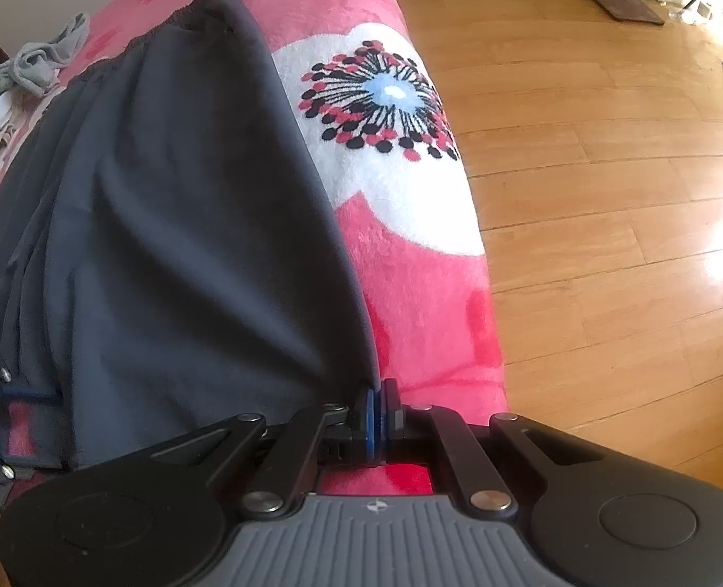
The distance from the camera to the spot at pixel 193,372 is 6.1 in.
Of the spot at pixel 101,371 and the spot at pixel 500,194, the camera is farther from the spot at pixel 500,194.
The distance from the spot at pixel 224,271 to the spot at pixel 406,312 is 3.4 in.
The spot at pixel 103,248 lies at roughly 7.9 in from the camera.
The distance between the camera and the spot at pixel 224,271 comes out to 6.6 in.
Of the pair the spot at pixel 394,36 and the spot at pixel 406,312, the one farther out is the spot at pixel 394,36.
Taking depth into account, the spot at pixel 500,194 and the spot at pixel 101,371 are 29.1 in apart.
